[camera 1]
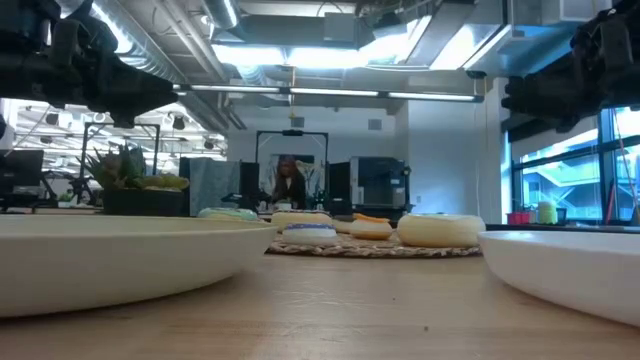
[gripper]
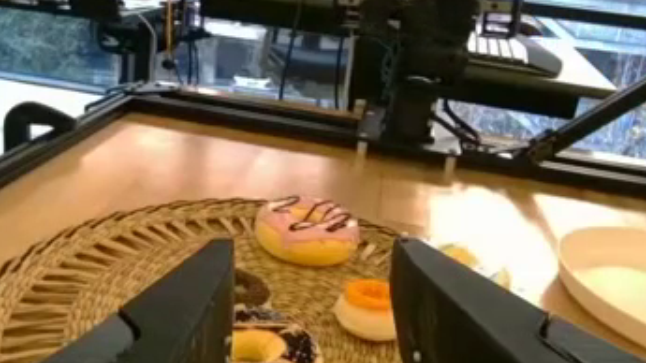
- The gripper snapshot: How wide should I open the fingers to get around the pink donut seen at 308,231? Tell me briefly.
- The pink donut seen at 308,231 measures 86 mm across.
